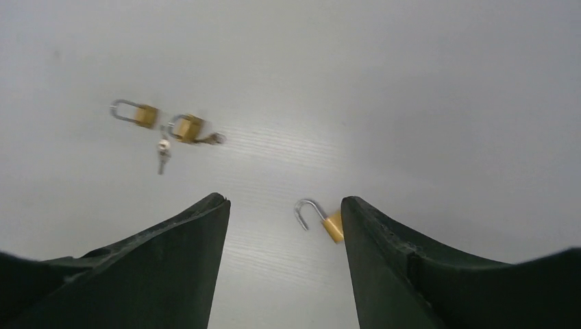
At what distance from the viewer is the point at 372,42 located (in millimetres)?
360

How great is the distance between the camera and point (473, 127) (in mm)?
338

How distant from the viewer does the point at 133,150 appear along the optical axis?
0.409m

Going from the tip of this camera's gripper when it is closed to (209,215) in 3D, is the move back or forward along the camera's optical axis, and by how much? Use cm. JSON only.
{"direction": "back", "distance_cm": 3.5}

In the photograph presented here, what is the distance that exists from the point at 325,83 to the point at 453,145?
6.59 inches

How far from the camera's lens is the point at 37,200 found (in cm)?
43.3

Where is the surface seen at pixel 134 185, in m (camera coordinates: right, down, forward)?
(-0.213, 0.031, 0.407)

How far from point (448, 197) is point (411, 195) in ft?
0.135

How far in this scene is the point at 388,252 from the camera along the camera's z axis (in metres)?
0.083

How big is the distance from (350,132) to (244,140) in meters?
0.134

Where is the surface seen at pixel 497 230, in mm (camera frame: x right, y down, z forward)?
(237, 76, 330)

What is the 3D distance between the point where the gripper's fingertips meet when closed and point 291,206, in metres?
0.223

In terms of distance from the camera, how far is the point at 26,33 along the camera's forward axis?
1.464 feet

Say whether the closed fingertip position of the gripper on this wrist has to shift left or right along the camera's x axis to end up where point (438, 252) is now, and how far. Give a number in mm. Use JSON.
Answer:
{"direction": "right", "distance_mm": 41}

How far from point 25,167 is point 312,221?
0.436m

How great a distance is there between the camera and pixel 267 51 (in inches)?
15.02

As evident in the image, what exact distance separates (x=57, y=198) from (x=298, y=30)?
0.418 m

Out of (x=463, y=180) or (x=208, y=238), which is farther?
(x=463, y=180)

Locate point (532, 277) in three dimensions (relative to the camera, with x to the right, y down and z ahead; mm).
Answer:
(33, 16, 40)

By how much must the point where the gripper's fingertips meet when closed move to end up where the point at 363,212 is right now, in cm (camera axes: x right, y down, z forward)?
(3.1, 0.0, -3.8)

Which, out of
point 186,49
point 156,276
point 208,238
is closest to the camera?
point 156,276

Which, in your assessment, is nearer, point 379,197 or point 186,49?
point 379,197

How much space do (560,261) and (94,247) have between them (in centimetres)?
50.0

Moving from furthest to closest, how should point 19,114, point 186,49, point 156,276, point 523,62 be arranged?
1. point 19,114
2. point 186,49
3. point 523,62
4. point 156,276

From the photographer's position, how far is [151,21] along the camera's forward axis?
1.350 ft

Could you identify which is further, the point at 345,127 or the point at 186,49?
the point at 186,49

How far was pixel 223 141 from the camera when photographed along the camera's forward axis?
0.387 meters
